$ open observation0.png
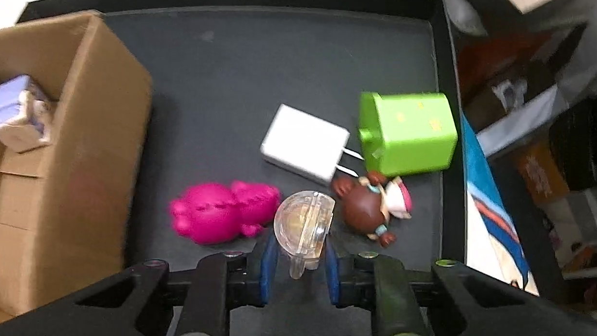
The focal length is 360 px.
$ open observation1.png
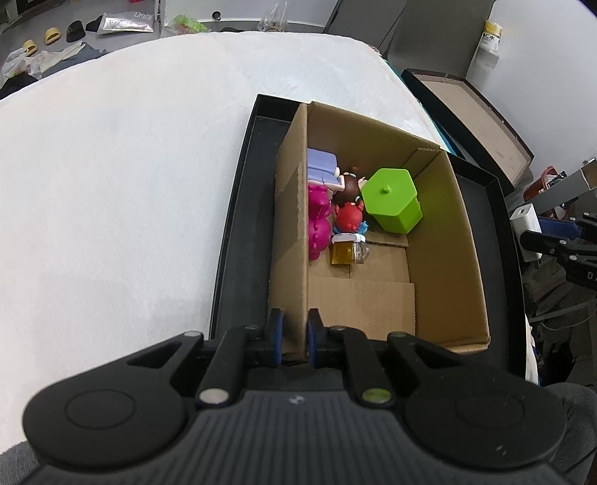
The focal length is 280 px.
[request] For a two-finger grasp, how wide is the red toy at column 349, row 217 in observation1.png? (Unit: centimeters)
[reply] Maybe 2.6 centimetres.
